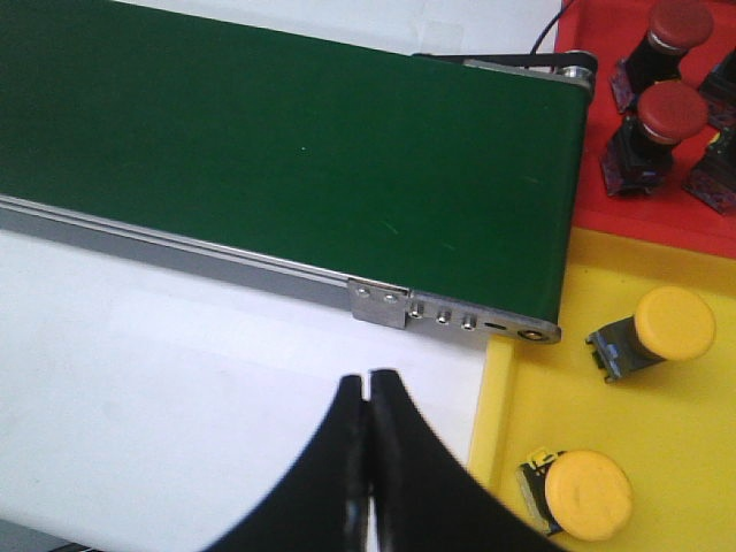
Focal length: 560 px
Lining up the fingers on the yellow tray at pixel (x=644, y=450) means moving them 15.7 centimeters right and 14.5 centimeters down.
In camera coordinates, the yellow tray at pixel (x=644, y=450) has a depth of 32.9 centimeters.
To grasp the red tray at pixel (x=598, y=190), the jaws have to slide right.
